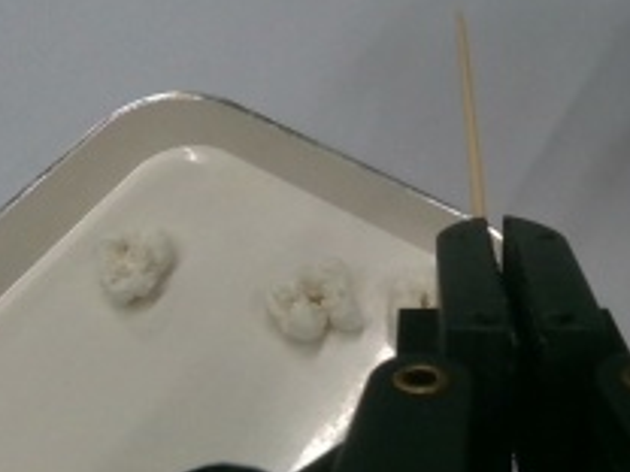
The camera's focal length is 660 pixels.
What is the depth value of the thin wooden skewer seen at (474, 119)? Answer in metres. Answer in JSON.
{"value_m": 0.228}
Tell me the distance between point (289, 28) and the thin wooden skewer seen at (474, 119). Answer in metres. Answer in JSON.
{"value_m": 0.088}
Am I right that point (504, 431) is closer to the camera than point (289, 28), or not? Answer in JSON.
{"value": true}
